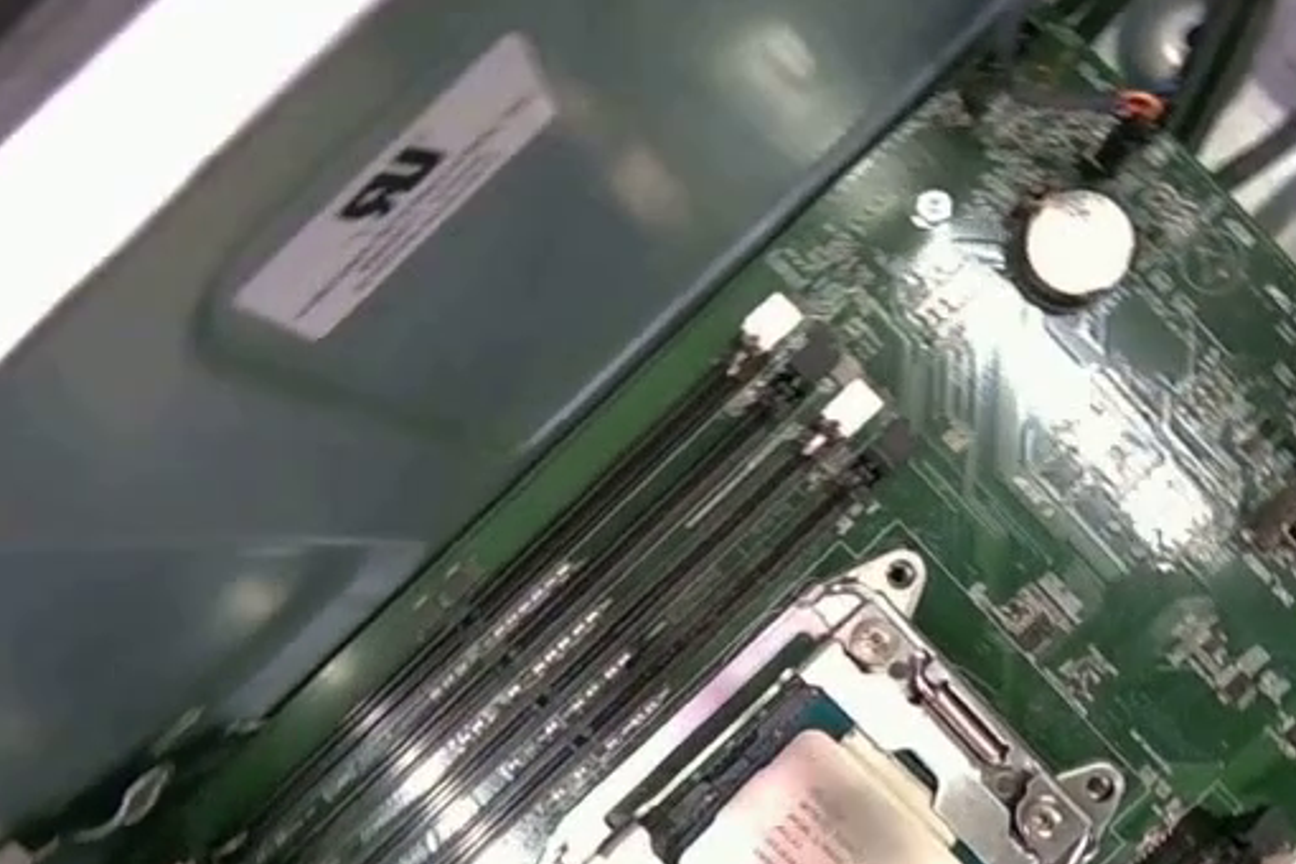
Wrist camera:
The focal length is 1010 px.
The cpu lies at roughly 185mm from the camera.
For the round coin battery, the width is 21mm.
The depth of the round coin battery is 186mm.
